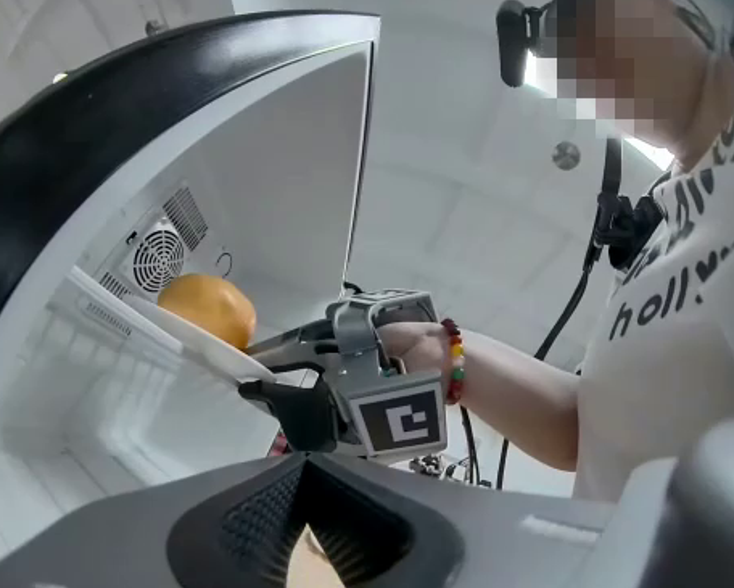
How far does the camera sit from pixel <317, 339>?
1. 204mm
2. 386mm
1

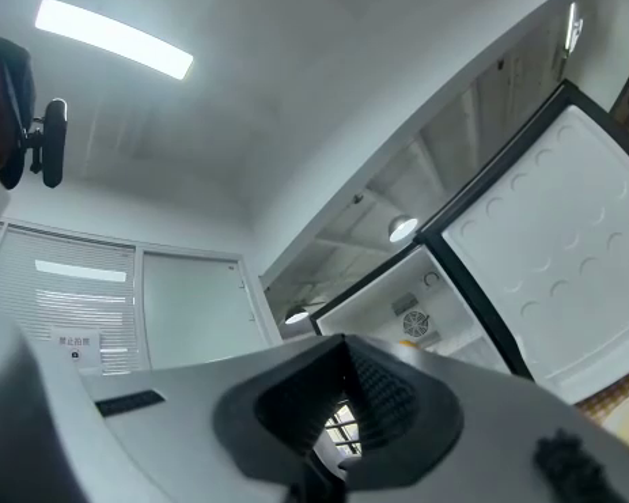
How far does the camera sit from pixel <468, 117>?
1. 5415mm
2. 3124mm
2

